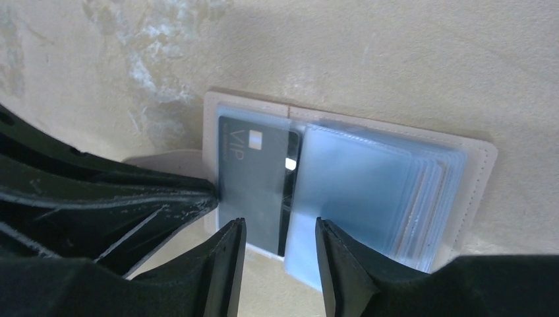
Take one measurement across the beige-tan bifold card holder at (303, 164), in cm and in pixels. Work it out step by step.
Actual size ≈ 15.6 cm
Edges: (211, 180), (469, 226)
Apparent size = √((469 − 211)² + (226 − 180)²) = 262 px
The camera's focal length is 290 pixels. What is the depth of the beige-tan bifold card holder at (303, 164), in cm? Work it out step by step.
Distance = focal length × actual size / apparent size = 290 × 15.6 / 262 = 17.3 cm
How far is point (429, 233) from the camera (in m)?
0.15
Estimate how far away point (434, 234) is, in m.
0.15
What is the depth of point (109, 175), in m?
0.15
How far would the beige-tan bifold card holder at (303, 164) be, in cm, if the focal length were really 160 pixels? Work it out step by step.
Distance = focal length × actual size / apparent size = 160 × 15.6 / 262 = 9.5 cm
